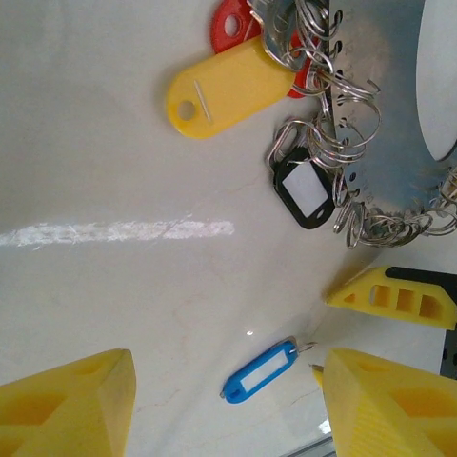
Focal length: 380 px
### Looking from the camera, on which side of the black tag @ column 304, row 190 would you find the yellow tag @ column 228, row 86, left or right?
left

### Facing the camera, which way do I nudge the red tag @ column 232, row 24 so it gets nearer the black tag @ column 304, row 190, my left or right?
left

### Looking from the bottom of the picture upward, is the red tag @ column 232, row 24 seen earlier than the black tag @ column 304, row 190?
no

